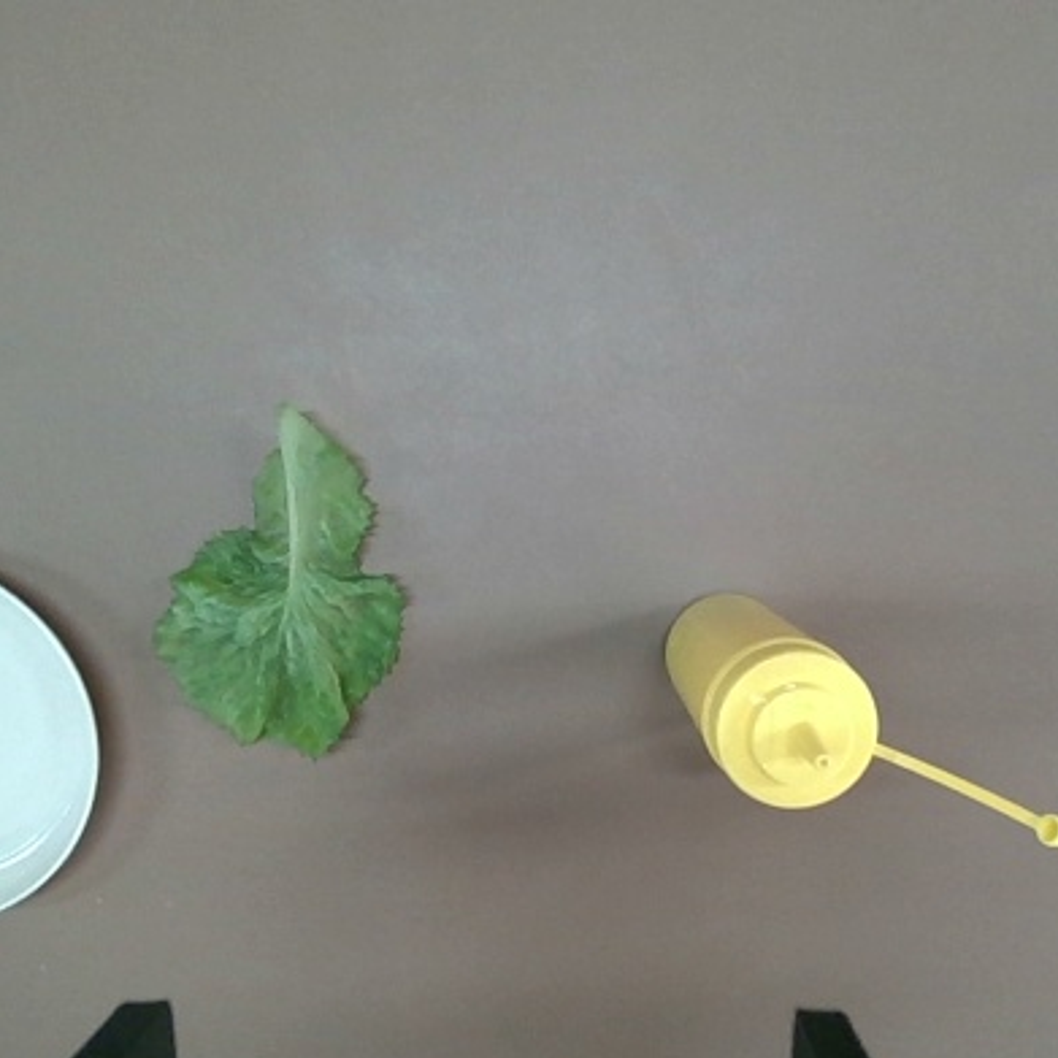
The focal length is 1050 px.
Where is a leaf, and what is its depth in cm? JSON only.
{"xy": [277, 634], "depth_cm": 53.1}
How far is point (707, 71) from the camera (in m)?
0.499
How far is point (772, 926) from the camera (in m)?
0.580
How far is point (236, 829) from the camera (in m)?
0.569
